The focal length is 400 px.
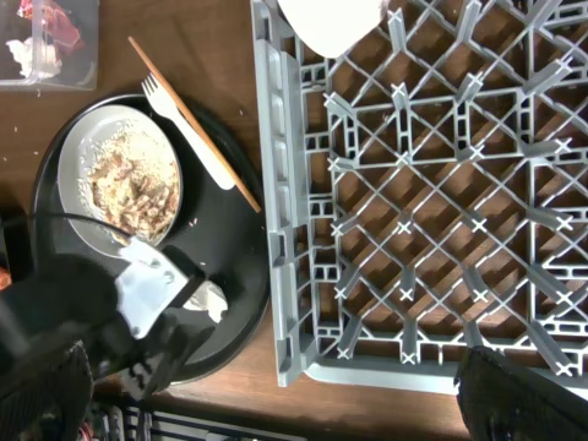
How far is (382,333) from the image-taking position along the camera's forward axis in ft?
1.343

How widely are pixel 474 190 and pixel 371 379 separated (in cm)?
20.7

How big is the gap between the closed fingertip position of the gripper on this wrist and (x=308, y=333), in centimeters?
34.3

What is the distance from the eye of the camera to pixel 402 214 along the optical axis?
1.270 ft

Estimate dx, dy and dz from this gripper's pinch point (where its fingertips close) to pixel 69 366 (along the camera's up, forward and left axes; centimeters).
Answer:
(0.3, -1.1, 4.4)

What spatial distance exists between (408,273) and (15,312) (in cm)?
31.4

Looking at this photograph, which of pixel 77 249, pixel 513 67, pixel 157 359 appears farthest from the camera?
pixel 77 249

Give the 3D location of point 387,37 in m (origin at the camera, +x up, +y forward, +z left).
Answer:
(0.171, 0.374, -0.087)

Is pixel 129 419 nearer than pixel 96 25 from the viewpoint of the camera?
No

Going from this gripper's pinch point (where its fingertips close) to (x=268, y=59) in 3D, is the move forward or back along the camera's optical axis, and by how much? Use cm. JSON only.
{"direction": "forward", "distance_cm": 23.5}

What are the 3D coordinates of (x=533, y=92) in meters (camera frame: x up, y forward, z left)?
(0.107, 0.340, -0.200)

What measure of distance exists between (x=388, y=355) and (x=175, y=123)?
342 mm

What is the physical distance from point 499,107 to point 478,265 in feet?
0.469

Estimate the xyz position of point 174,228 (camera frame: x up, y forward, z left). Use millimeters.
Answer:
(-10, 479, 146)

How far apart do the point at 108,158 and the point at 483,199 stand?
1.391 feet

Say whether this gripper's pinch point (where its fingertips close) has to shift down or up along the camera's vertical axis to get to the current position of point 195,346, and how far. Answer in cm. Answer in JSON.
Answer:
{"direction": "down", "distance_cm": 8.5}

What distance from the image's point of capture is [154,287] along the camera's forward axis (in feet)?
1.036

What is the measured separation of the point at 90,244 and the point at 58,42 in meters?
0.240

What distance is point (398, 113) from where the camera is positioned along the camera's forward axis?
1.231ft

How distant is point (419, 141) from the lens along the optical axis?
37.7 cm

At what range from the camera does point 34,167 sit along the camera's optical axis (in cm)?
54.2

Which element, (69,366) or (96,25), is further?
(96,25)

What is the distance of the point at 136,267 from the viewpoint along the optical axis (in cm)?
32.3

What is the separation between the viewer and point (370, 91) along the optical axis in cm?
38.5

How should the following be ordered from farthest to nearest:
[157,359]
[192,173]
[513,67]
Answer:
1. [192,173]
2. [513,67]
3. [157,359]

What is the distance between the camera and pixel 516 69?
34.9cm

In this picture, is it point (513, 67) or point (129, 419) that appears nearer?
point (513, 67)
